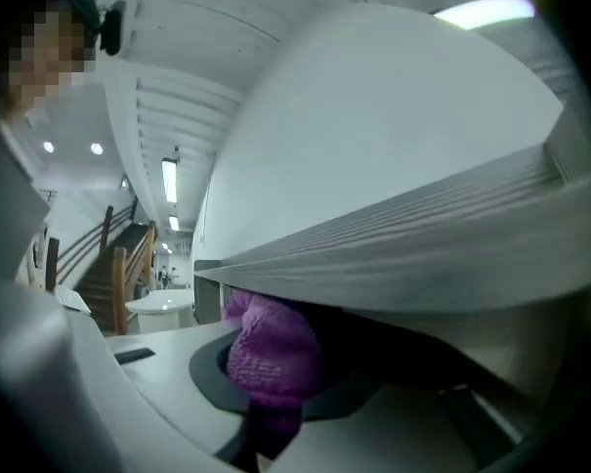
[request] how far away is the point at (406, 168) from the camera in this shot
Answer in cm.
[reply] roughly 12.2 centimeters
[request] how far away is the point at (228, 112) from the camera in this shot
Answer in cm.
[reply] roughly 117.3 centimeters
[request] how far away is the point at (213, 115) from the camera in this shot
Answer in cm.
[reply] roughly 116.6 centimeters
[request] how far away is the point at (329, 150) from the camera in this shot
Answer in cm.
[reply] roughly 20.5 centimeters
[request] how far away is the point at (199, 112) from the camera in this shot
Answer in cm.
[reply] roughly 108.7 centimeters
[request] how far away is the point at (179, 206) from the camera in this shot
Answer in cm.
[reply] roughly 280.5 centimeters
